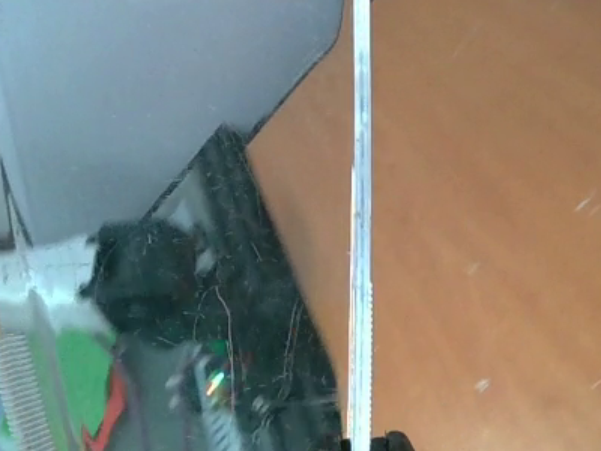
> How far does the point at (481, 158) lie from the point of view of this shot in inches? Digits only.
16.9
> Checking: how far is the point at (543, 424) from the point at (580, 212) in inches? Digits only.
5.2
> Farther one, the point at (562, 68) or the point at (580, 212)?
point at (562, 68)
